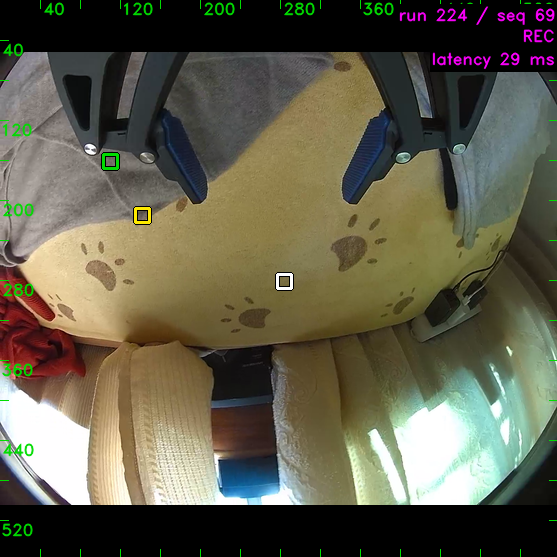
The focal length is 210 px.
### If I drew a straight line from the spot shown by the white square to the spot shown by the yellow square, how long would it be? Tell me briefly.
Estimated: 14.7 cm.

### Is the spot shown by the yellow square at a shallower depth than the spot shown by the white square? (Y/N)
Y

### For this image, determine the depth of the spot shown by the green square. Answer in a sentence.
It's roughly 10.7 cm from the lens.

